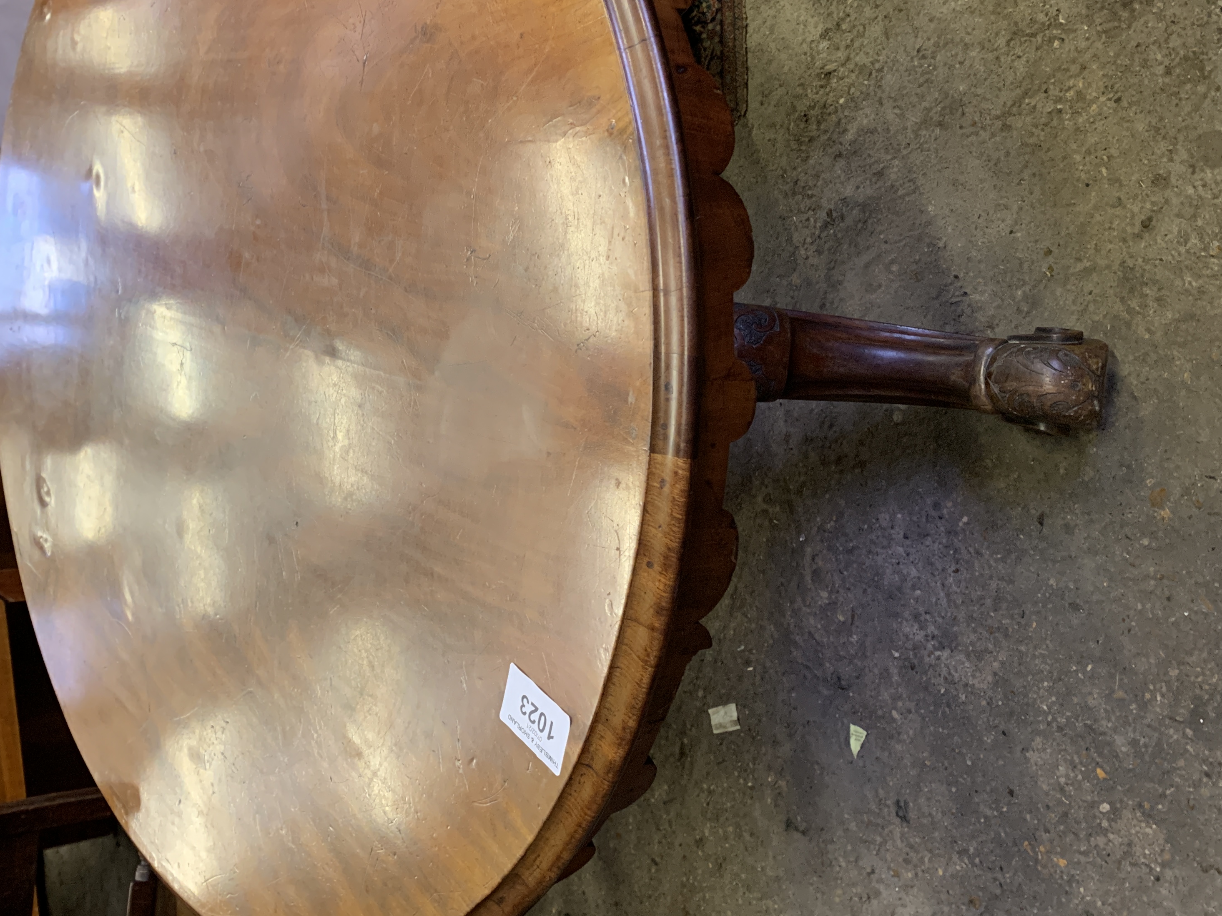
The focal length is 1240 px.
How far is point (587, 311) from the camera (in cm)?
95.3
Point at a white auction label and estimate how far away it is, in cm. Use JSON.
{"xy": [535, 718], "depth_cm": 97.6}
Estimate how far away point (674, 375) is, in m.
0.90
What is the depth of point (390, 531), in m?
1.10
